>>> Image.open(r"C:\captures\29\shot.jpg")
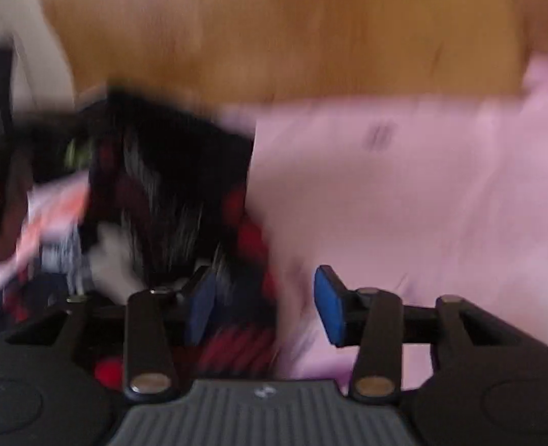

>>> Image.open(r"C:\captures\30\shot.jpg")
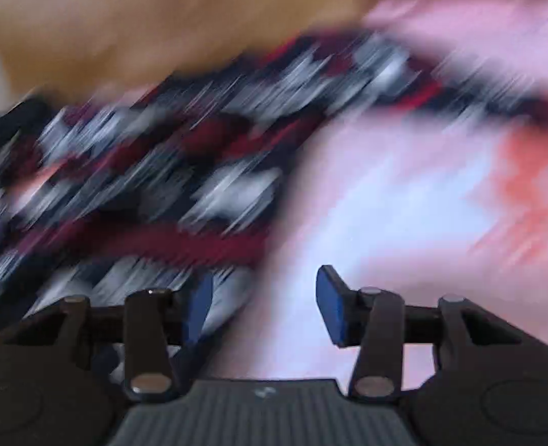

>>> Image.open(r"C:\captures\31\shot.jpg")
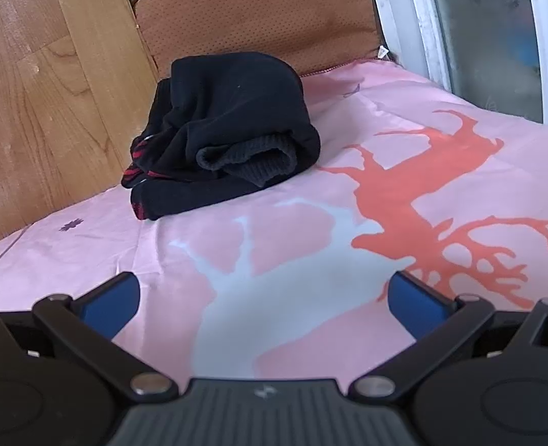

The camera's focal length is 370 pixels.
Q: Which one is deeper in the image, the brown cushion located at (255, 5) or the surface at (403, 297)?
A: The brown cushion located at (255, 5)
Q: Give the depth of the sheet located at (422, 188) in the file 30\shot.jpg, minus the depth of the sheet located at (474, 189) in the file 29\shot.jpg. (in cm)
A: -3.3 centimeters
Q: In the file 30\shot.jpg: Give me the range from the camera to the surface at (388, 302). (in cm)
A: 9.1 centimeters
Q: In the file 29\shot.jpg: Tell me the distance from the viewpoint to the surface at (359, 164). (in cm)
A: 29.4 centimeters
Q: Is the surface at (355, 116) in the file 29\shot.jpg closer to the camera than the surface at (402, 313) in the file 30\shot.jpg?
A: No
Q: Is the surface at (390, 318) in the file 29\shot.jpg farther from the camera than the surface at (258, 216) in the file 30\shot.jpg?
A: No
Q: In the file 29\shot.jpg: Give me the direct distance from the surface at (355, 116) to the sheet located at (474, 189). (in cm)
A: 16.5 centimeters
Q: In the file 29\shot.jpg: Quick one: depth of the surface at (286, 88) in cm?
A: 47.5 centimeters
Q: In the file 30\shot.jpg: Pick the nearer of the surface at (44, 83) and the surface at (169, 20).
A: The surface at (169, 20)
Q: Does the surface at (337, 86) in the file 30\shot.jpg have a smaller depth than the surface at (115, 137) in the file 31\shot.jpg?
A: Yes
